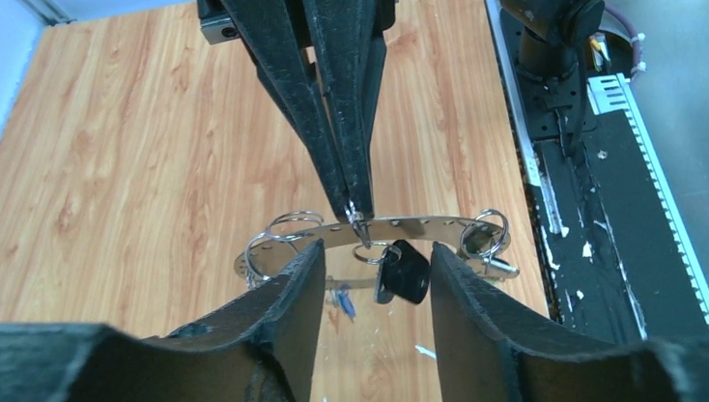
In camera coordinates, the point at 150,272 has a depth of 48 cm.
Measured from the camera, the farther of the point at 212,24 and the point at 184,240 is the point at 184,240.
The distance separating the point at 113,353 and the point at 212,24 is roughly 16 cm.
Along the camera's viewing axis, the point at 113,353 is 3 cm out.
The distance separating the point at 184,240 and the point at 278,71 is roughly 42 cm.
